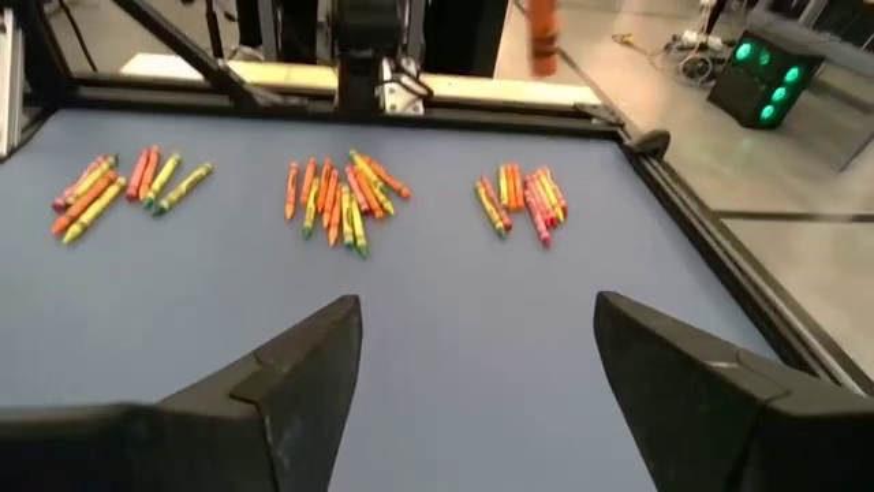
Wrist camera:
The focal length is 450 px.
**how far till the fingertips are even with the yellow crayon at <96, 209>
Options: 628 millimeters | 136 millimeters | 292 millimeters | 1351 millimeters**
292 millimeters

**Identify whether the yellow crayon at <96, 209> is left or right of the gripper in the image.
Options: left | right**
left

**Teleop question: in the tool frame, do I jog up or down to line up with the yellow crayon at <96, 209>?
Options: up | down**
down

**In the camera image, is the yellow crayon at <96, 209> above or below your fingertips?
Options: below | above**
above

